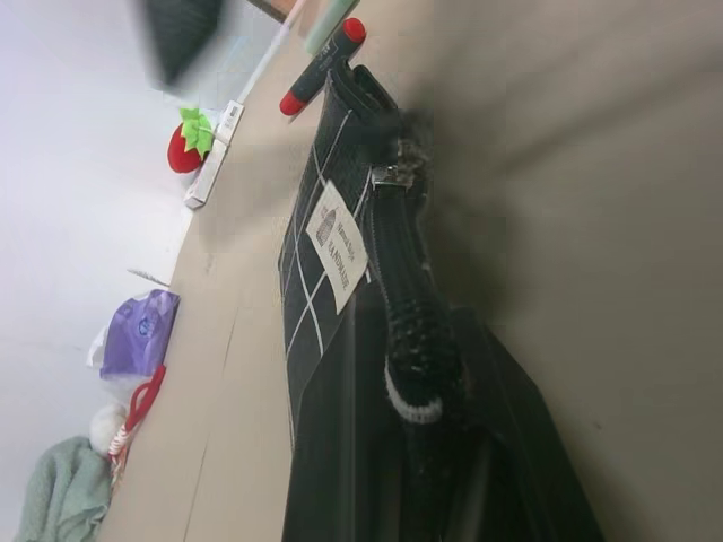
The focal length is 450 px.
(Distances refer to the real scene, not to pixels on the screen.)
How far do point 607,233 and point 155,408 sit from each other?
0.494m

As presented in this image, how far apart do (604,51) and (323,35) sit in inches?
14.63

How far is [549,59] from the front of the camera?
146mm

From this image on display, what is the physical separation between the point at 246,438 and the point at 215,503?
1.74 inches

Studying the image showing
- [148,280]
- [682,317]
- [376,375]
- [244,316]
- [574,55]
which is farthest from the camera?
[148,280]

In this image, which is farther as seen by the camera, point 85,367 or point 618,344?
point 85,367

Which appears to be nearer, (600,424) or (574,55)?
(600,424)

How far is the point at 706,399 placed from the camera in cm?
7.7

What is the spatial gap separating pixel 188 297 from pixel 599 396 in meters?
0.530

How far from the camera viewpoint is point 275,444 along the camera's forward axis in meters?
0.217

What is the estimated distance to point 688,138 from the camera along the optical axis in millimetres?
98

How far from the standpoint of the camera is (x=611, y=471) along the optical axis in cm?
8.6

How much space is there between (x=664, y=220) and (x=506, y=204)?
48 millimetres

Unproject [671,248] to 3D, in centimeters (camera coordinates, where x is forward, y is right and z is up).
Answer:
(9.2, 6.5, 0.5)

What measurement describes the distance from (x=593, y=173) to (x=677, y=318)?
0.046 metres

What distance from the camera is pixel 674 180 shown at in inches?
3.82

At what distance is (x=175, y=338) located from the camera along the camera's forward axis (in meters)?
0.526

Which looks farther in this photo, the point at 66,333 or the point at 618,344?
the point at 66,333

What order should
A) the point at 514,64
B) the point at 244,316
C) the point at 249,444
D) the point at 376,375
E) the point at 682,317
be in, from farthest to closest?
the point at 244,316 > the point at 249,444 > the point at 514,64 > the point at 682,317 > the point at 376,375

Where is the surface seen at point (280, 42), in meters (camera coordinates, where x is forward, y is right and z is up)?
(0.698, -0.125, 0.365)

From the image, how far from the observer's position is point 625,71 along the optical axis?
11.9 centimetres

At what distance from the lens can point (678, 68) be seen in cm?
10.6

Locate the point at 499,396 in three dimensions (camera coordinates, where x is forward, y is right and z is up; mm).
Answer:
(64, 20, -18)
